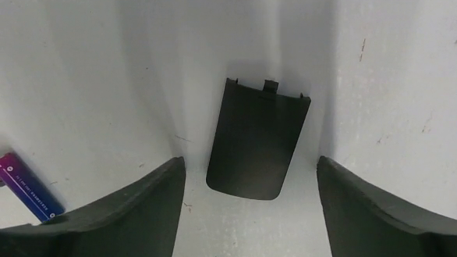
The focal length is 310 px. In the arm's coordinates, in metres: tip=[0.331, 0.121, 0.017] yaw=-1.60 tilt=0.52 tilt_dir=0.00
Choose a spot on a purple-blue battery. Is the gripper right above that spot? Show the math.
Purple-blue battery: pixel (16, 174)
Going straight down, the gripper lands at: (250, 163)
Gap right in the image ≈ -0.113 m
Gap up in the image ≈ -0.002 m
Image right, in the arm's axes = (cos(yaw), sin(yaw)) = (cos(-1.60), sin(-1.60)) = (-0.029, -1.000)
Image up, in the arm's axes = (-sin(yaw), cos(yaw)) = (1.000, -0.029)
Move = gap right × image right + gap up × image up = -0.113 × (-0.029, -1.000) + (-0.002) × (1.000, -0.029) = (0.001, 0.113) m
New position = tip + move = (0.331, 0.121) + (0.001, 0.113) = (0.332, 0.234) m
Distance to move = √(0.001² + 0.113²) = 0.113 m
Lined up (within 0.02 m)? 0.113 ≥ 0.02, so no
